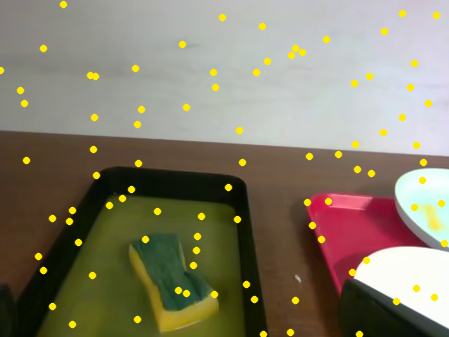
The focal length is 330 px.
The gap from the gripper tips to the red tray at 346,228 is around 37.3 centimeters.
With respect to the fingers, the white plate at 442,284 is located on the right.
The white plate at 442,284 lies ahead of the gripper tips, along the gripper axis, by 17.9 centimeters.
